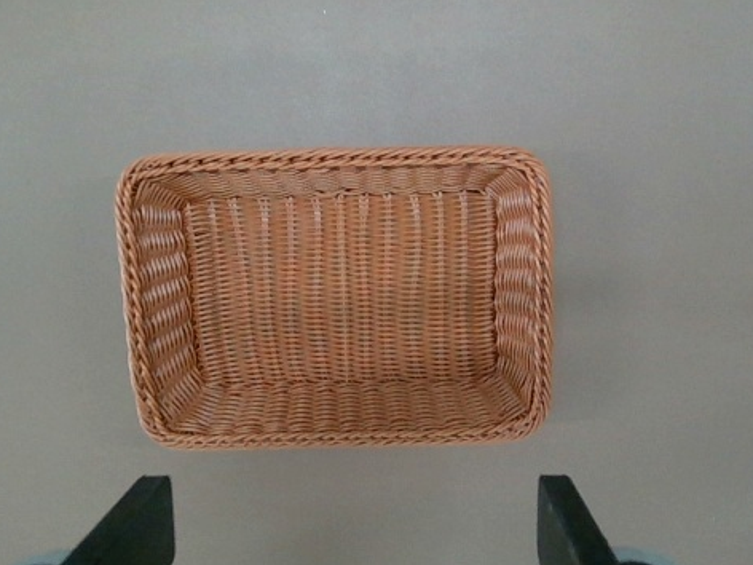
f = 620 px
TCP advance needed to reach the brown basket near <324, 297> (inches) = 15.2
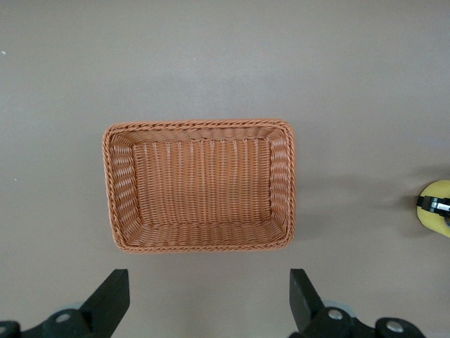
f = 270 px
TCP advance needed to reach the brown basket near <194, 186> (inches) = 15.2
